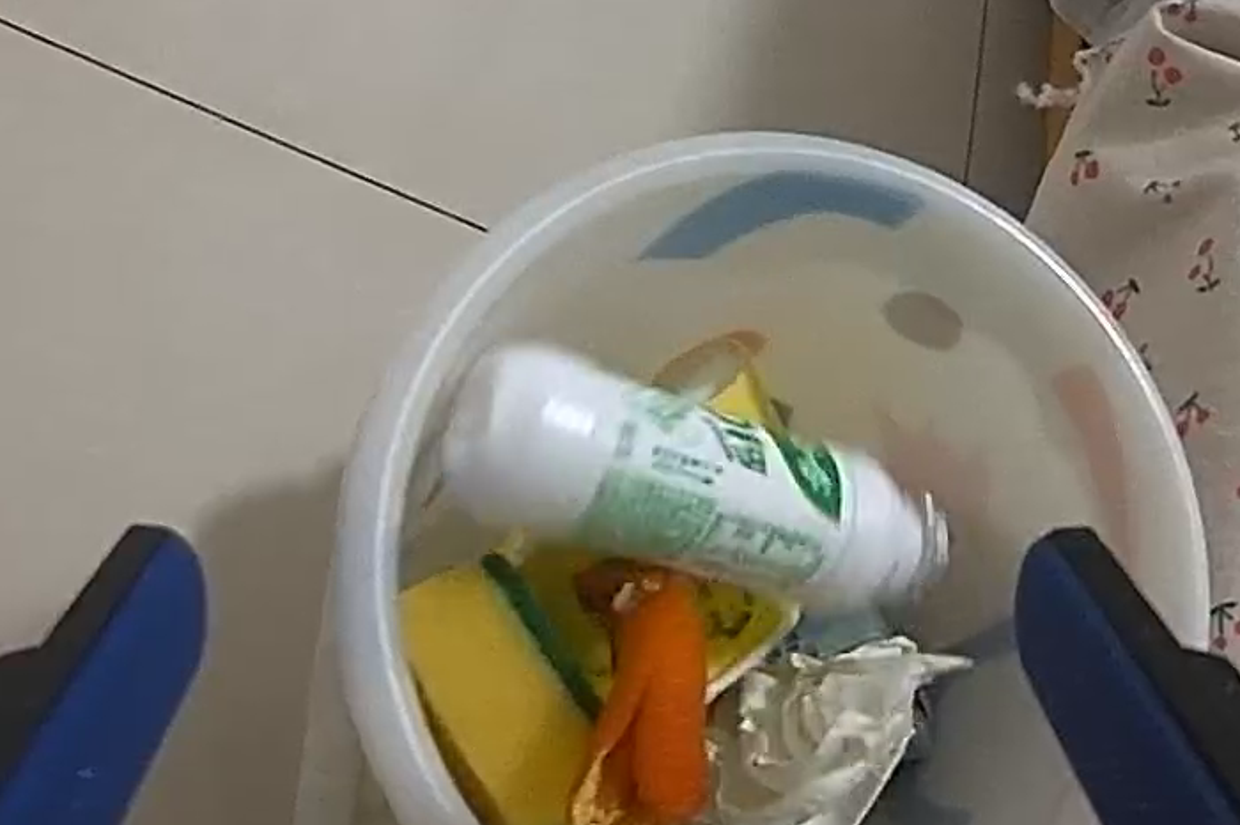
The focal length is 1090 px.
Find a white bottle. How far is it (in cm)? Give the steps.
Position in the image: (688, 493)
Edges: (670, 567), (721, 416)
Size in the image = √((721 − 670)² + (567 − 416)²) = 159 px
Physical size ≈ 3.1 cm
Distance from the camera = focal length × physical size ÷ size in the image = 1090 × 3.1 ÷ 159 = 21.3 cm
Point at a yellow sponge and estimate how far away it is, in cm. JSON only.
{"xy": [484, 696], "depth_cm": 20.9}
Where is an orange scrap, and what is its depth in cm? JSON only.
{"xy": [661, 705], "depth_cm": 19.5}
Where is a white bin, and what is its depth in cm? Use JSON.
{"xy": [1129, 388], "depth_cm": 23.2}
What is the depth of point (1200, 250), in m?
0.275
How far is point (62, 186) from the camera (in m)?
0.495
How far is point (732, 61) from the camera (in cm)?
64.7
